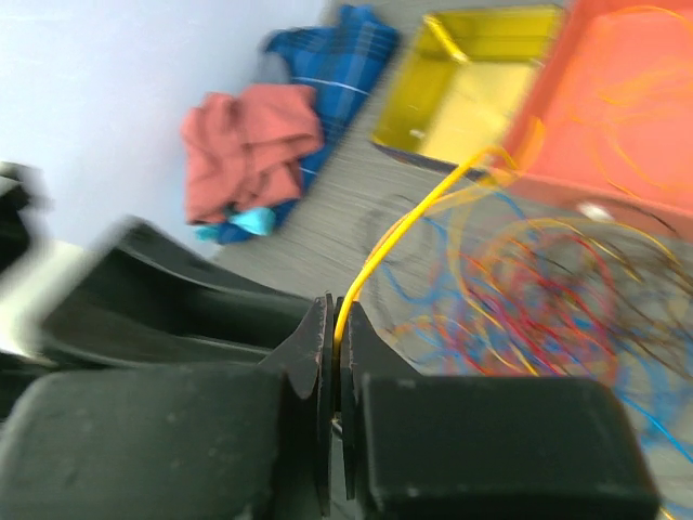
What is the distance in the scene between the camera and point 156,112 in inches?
26.44

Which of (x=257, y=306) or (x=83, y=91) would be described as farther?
(x=83, y=91)

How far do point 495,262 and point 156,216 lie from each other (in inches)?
22.56

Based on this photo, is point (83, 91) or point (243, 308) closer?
point (243, 308)

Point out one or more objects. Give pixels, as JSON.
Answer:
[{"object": "yellow cable", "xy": [422, 206]}]

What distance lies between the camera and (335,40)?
0.604m

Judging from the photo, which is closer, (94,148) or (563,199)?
(563,199)

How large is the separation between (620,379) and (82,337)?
362mm

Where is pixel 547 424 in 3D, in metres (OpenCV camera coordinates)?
(0.015, 0.012, 0.032)

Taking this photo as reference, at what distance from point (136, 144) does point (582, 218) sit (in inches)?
25.02

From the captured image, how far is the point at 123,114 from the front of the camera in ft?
2.110

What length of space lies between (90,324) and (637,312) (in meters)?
0.369

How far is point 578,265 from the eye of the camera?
0.367 metres

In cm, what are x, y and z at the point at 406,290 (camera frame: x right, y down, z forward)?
(6.5, 3.5, 47.7)

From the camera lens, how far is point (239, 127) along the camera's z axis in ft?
1.905

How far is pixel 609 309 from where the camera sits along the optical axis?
34.3cm

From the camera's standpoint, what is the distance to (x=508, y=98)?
45.3 cm

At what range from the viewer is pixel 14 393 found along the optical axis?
21.0cm
